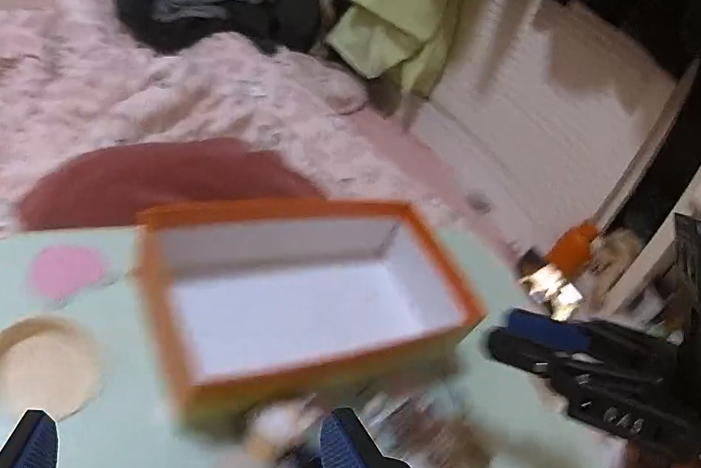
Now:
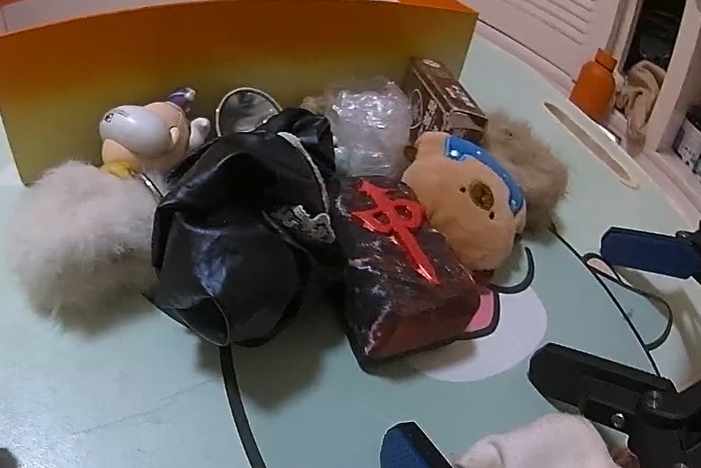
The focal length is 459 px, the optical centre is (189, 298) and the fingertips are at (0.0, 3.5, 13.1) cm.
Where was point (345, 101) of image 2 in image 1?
[385, 409]
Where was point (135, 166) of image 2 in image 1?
[272, 456]
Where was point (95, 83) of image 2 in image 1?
[244, 393]
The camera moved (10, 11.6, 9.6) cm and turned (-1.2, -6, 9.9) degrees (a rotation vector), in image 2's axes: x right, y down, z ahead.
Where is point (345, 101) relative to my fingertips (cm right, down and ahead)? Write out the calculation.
Same point in image 1: (385, 409)
Lens distortion: too large to triangulate
Depth ~ 15.9 cm
Right of the camera ~ 6.1 cm
Down from the camera ~ -7.6 cm
From the fingertips = (right, down, depth) - fingertips = (6.1, -7.6, 15.9) - (0.0, 3.5, 13.1) = (6.1, -11.1, 2.8) cm
Would the fingertips close on that exact spot? no
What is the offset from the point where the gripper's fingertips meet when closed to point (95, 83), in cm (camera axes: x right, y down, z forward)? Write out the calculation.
Same point in image 1: (244, 393)
Lens distortion: too large to triangulate
Depth ~ 15.1 cm
Right of the camera ~ -3.4 cm
Down from the camera ~ -7.8 cm
From the fingertips = (right, down, depth) - fingertips = (-3.4, -7.8, 15.1) - (0.0, 3.5, 13.1) = (-3.4, -11.3, 2.0) cm
Would the fingertips close on that exact spot? no
